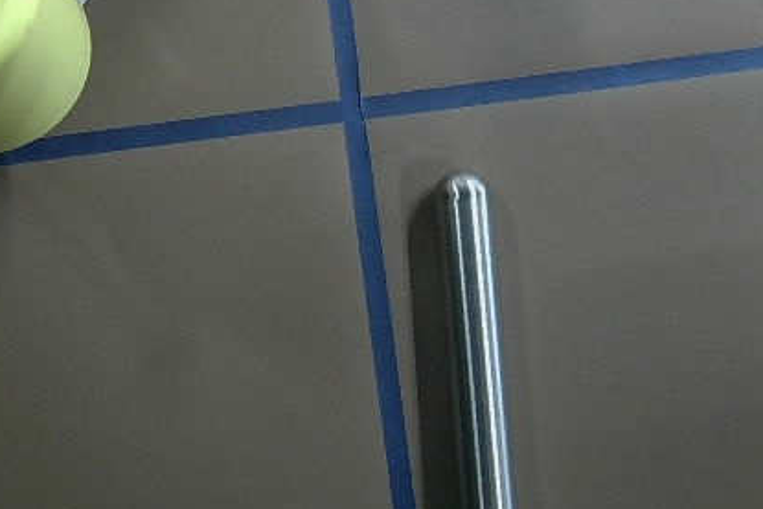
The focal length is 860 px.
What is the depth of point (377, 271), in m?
0.372
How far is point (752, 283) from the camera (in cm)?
37.4
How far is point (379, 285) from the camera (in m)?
0.372
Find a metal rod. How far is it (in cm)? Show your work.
Location: (488, 484)
Opposite edges: (459, 377), (503, 373)
Size in the image = √((503 − 459)² + (377 − 373)²) = 44 px
Real size ≈ 1.8 cm
Distance from the camera = focal length × real size ÷ size in the image = 860 × 1.8 ÷ 44 = 35.2 cm
